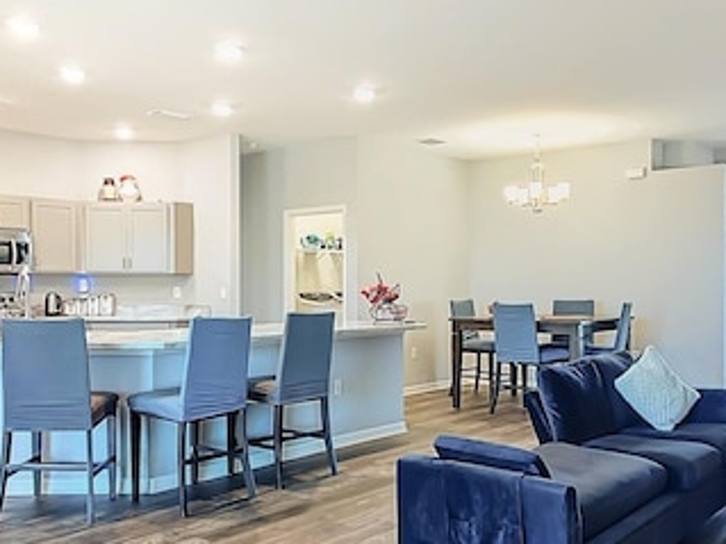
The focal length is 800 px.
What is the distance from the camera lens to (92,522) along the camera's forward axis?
389cm

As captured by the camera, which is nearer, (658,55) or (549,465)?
(549,465)

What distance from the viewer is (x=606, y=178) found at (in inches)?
351

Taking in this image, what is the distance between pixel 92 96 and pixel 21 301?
1710 mm

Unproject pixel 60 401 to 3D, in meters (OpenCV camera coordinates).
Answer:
(-1.51, 0.65, 3.86)

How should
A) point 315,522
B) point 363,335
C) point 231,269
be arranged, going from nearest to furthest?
point 315,522 < point 363,335 < point 231,269

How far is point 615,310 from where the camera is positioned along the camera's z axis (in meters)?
8.90

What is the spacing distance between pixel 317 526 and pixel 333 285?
539 centimetres

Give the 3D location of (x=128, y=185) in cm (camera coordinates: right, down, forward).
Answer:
(-245, -90, 815)

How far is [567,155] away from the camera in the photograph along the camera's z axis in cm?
916

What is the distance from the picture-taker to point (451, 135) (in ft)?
26.7

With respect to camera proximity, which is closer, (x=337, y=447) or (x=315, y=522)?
(x=315, y=522)

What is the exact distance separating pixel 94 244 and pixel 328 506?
4.69 metres

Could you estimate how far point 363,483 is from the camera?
4.85 meters

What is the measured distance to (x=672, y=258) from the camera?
8506 millimetres

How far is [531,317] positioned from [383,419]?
6.58 feet

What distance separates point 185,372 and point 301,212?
4.68 metres

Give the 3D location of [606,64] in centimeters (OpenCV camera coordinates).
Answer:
(166, -142, 563)

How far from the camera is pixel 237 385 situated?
175 inches

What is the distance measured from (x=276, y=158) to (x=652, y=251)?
414 centimetres

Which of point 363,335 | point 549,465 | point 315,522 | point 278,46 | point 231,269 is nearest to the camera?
point 549,465

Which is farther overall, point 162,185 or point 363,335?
point 162,185

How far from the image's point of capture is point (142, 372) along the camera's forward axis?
4.60m
